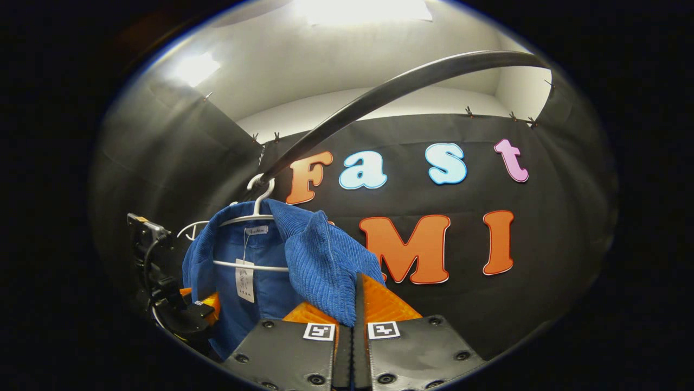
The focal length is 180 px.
**Okay, point <428, 201> versus point <277, 84>: which one's closer to the camera?
(a) point <428, 201>
(b) point <277, 84>**
a

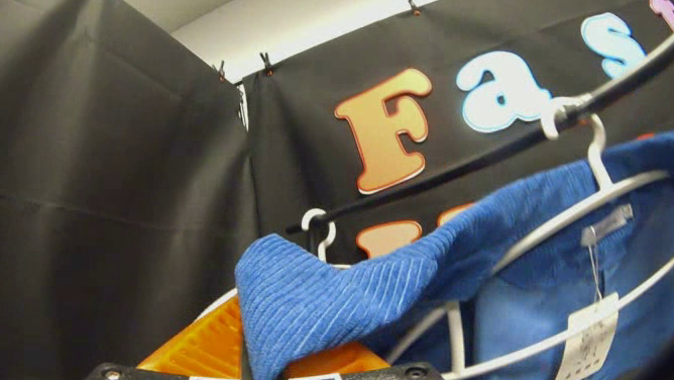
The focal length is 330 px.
**Okay, point <53, 208> versus point <275, 133>: which one's closer to the camera?
(a) point <275, 133>
(b) point <53, 208>**
b

